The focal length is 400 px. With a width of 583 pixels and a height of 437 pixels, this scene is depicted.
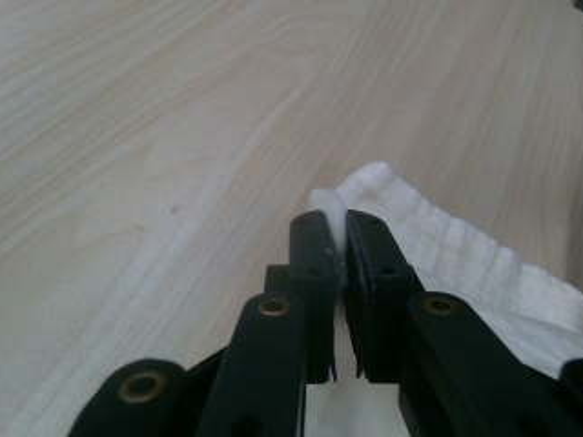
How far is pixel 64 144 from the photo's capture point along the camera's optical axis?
0.153 meters

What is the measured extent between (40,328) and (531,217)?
22.6cm

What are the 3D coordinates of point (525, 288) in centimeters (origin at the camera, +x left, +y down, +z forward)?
(-10.0, 3.0, 16.6)

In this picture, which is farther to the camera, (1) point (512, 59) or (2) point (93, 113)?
(1) point (512, 59)

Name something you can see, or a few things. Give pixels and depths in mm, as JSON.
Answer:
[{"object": "white towel", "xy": [458, 254], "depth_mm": 164}, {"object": "pale wooden table", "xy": [93, 137], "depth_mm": 158}]

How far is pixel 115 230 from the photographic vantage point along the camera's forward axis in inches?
5.67

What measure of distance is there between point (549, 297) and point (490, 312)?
1.55 inches

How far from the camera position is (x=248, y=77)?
0.196 meters

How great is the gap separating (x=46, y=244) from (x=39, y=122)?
52mm

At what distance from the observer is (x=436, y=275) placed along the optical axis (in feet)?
0.525

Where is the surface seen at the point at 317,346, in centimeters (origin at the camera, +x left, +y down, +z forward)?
(-0.5, 2.4, 7.4)

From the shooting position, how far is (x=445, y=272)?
162 millimetres

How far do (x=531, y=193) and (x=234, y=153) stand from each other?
165 millimetres

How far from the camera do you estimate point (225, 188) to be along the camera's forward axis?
0.164 m

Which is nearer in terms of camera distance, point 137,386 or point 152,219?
point 137,386

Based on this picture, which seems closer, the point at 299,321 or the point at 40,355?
the point at 299,321

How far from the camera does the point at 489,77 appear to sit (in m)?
0.256

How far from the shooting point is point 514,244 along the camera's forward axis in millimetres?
196
